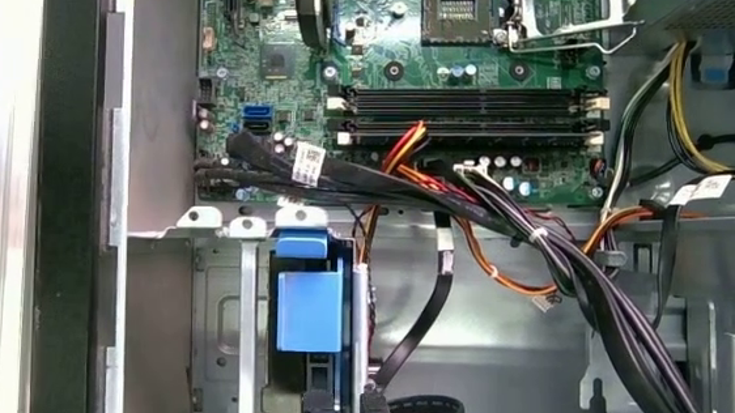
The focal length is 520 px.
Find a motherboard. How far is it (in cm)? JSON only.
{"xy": [361, 12], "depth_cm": 31.6}
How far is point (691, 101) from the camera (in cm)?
31.3
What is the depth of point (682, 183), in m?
0.301
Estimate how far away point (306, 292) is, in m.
0.171
